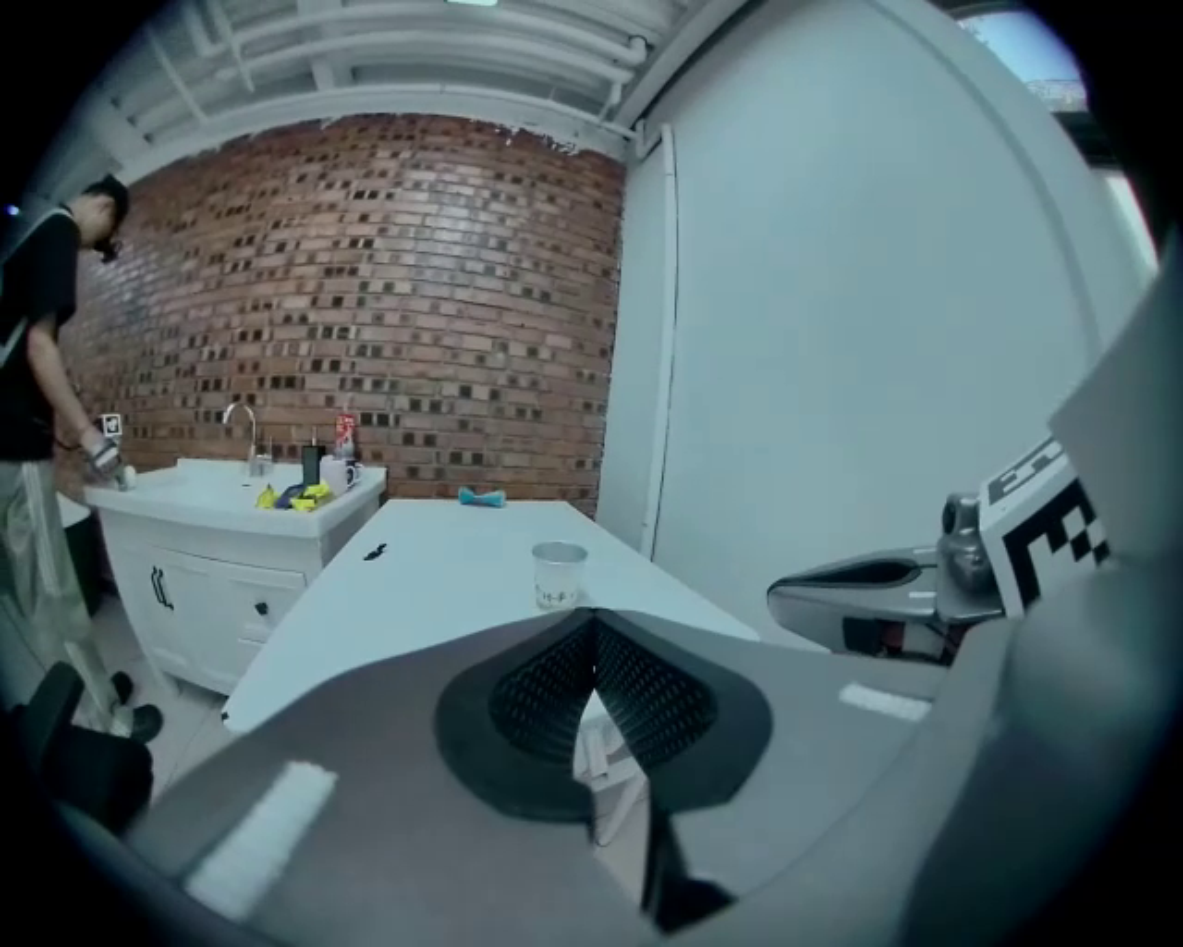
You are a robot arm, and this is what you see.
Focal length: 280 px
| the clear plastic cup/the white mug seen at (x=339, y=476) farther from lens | the white mug |
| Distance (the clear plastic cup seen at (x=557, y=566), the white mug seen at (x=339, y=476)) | 79 cm |
